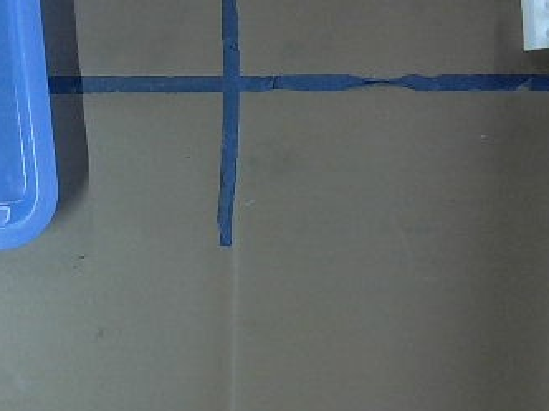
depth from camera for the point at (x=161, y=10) Close to 18.1 in.
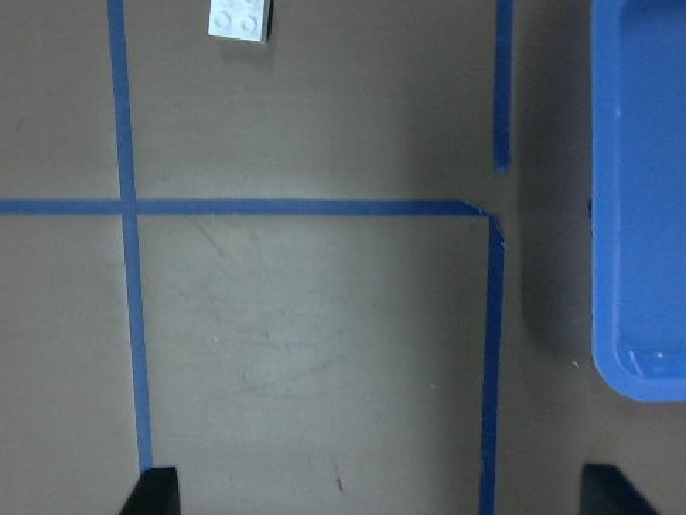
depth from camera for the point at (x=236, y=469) Close to 19.3 in.
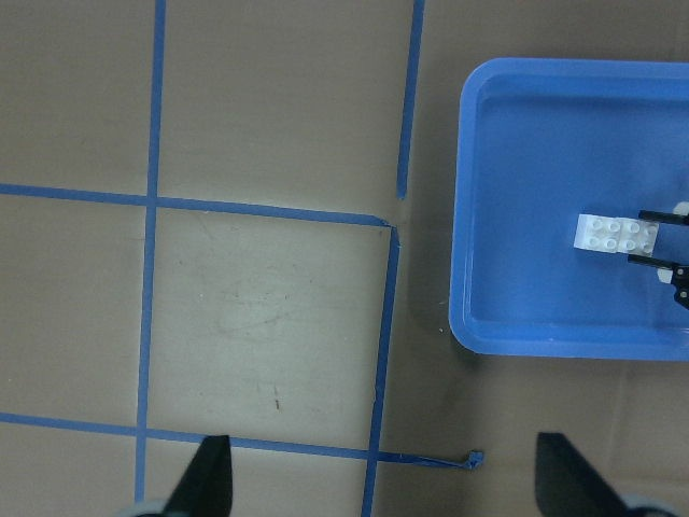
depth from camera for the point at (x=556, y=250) Close to 18.9 in.
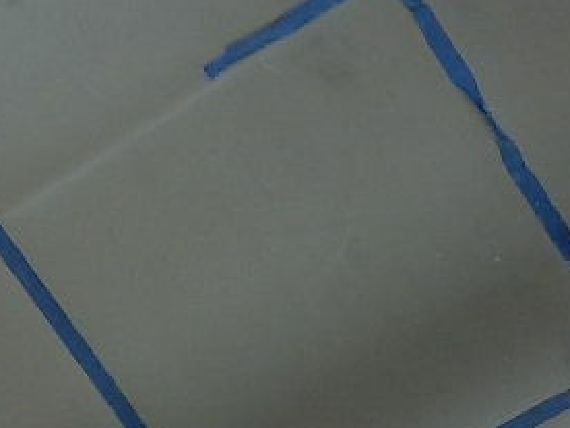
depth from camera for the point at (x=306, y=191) Close to 18.7 in.
